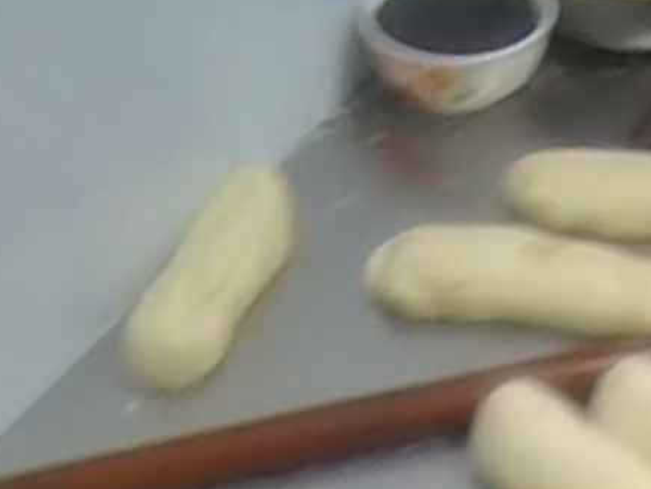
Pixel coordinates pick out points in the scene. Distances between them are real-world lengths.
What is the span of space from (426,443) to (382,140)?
24.3 cm

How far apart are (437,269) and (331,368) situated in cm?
8.3

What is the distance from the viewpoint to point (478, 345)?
60.2 cm

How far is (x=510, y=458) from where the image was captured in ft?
1.683

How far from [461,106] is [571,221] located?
107mm

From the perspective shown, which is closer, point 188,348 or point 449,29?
point 188,348

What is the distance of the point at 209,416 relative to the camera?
606 mm

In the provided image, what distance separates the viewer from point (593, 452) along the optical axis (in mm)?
503

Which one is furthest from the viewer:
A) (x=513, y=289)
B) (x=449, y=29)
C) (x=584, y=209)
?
(x=449, y=29)

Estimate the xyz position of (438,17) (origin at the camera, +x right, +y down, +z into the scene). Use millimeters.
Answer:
(69, -138, 722)

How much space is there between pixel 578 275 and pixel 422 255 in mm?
79

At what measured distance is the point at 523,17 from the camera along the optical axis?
0.719m

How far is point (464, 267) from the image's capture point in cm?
58.9

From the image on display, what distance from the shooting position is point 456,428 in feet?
1.762

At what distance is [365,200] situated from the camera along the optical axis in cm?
68.4

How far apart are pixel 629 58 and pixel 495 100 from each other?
12.5 centimetres

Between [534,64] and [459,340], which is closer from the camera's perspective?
[459,340]

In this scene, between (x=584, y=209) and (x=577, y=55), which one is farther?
(x=577, y=55)

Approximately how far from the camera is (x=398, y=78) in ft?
2.285

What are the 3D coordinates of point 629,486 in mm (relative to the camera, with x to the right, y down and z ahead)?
(128, 102, 495)

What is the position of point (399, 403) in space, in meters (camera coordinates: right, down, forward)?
(0.034, 0.073, 0.543)

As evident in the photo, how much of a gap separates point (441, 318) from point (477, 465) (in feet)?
0.319

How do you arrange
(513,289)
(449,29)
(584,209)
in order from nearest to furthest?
1. (513,289)
2. (584,209)
3. (449,29)
